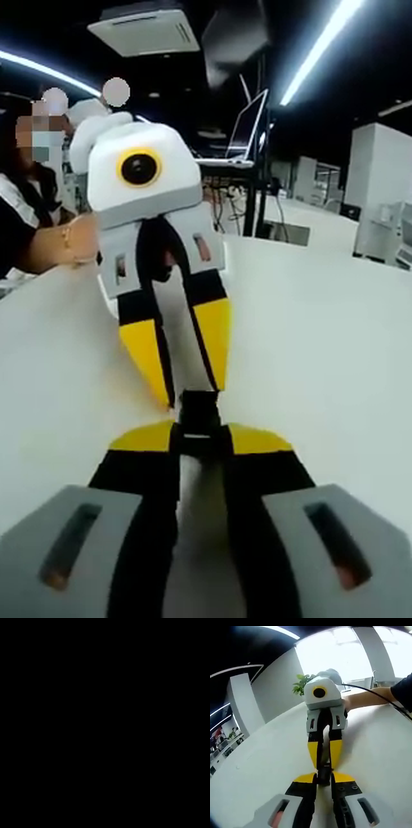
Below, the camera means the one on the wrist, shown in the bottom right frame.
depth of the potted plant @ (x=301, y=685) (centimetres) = 87.6
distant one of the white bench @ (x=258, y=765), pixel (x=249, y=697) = pixel (x=249, y=697)
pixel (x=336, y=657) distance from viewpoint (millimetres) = 1701
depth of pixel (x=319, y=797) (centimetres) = 9.3
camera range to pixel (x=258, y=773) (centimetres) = 18.4
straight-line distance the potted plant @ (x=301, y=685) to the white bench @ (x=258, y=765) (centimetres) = 86.0
